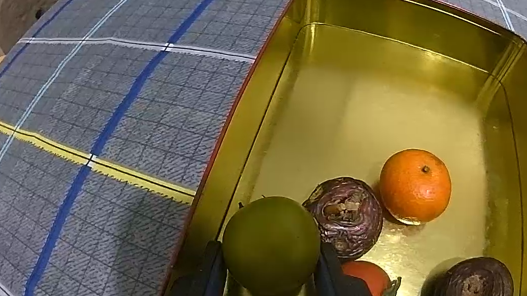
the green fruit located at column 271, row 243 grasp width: 3.5 cm
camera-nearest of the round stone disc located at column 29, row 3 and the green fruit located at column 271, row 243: the green fruit
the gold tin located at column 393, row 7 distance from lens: 19.0 cm
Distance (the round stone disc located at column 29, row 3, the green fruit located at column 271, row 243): 157.5 cm
